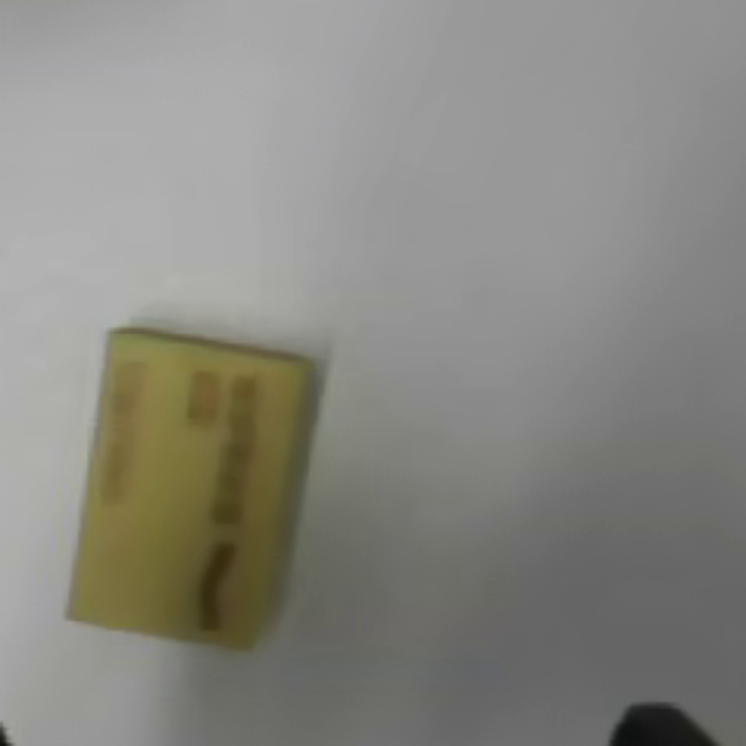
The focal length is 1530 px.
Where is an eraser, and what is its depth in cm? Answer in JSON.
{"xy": [204, 429], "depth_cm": 15.3}
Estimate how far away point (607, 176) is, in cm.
15.8
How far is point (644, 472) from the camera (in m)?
0.163
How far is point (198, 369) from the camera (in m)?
0.154
